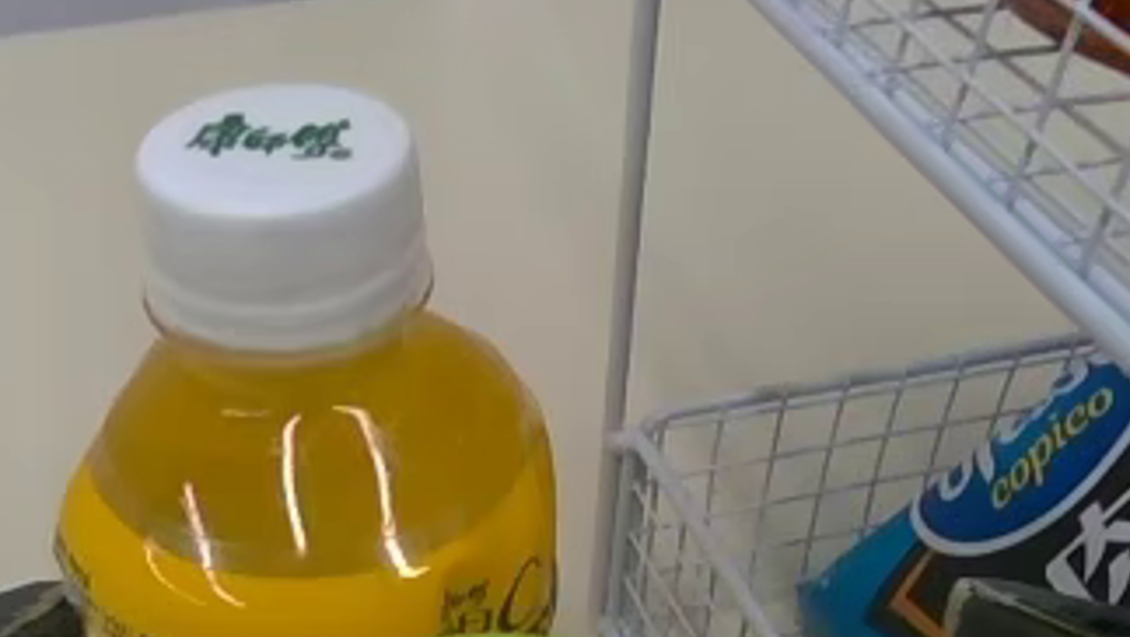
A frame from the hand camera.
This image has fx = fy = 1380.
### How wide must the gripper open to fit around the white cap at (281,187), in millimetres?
Maybe 28 millimetres.

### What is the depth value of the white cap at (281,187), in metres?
Close to 0.133 metres.

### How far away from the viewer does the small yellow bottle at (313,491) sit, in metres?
I'd say 0.146 metres.

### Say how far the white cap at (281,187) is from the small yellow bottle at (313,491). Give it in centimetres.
Close to 3.2 centimetres.

